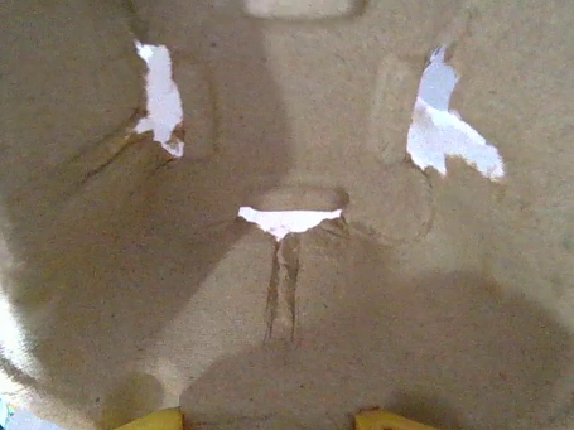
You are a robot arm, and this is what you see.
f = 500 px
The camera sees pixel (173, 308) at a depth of 92 mm.
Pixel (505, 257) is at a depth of 84 mm.
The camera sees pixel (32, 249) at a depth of 73 mm.
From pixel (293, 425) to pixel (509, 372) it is 36 mm.
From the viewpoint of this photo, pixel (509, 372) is 80 mm away.
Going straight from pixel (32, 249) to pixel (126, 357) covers 26 mm.
